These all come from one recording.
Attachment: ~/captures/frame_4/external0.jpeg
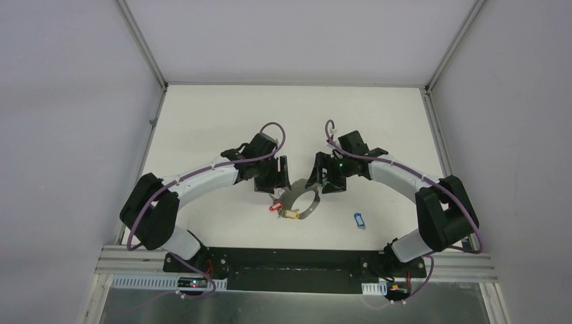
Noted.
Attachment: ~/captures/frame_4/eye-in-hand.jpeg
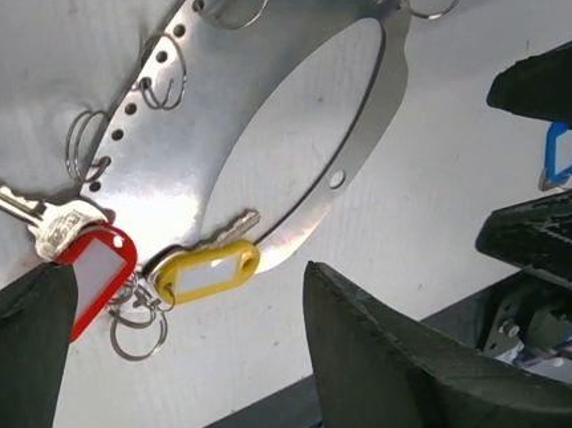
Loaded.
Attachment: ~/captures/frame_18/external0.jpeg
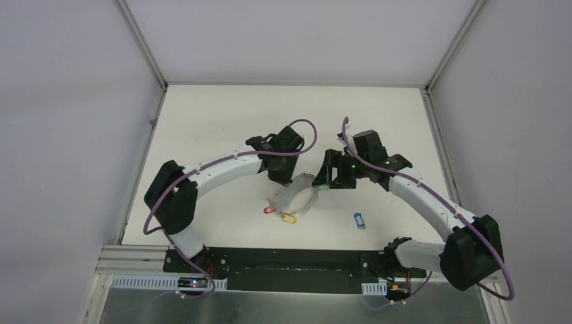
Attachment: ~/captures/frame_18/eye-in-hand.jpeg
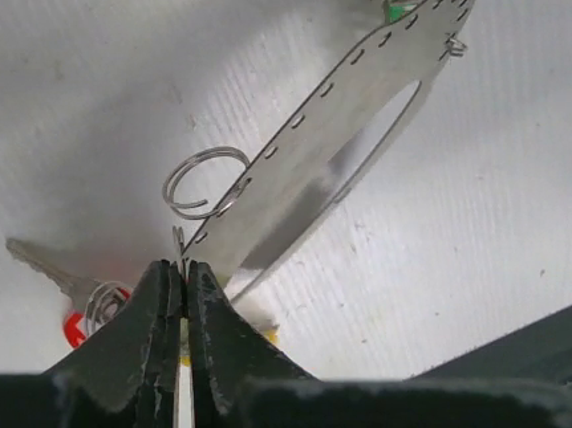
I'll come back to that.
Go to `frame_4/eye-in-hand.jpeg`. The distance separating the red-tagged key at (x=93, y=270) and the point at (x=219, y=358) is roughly 4.1 in.
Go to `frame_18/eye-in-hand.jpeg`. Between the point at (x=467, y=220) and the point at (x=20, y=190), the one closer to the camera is the point at (x=20, y=190).
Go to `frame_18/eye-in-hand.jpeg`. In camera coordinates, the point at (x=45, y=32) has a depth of 7.2 in.
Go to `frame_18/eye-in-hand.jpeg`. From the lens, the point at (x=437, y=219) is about 11.0 in away.
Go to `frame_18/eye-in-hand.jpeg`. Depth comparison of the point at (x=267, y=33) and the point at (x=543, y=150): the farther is the point at (x=543, y=150).
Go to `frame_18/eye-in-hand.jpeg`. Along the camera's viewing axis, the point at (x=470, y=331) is 12.7 in out.
